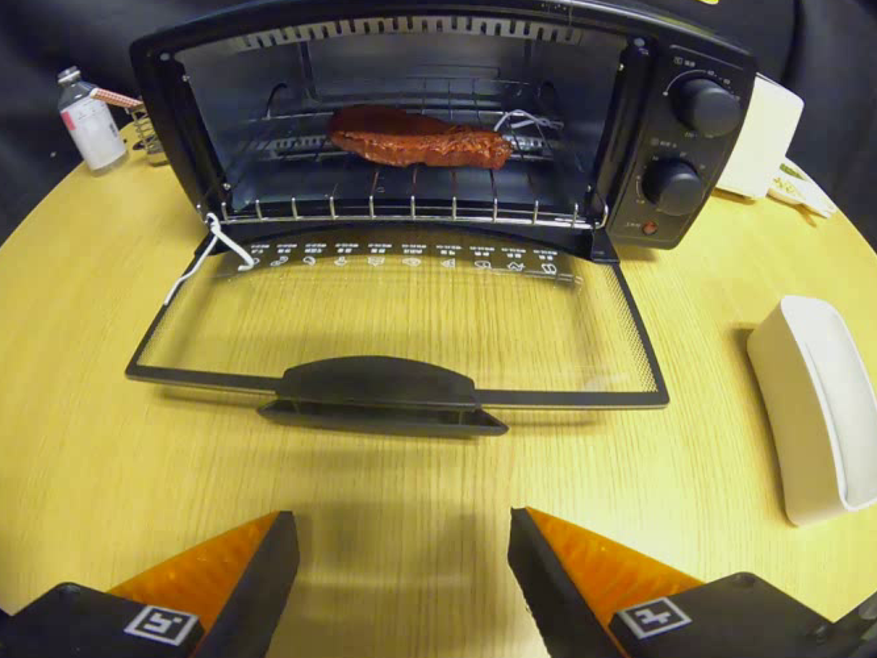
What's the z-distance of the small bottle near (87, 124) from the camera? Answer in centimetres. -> 33.6 cm.
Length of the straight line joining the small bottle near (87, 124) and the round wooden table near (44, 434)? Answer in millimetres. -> approx 407 mm
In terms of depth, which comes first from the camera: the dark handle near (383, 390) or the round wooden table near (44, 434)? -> The dark handle is closer.
